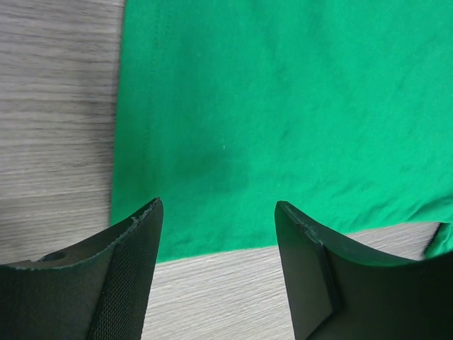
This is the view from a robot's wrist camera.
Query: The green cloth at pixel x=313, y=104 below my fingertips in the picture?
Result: No.
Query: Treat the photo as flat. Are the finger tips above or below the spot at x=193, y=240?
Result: Above.
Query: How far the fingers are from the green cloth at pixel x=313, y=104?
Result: 96 mm.
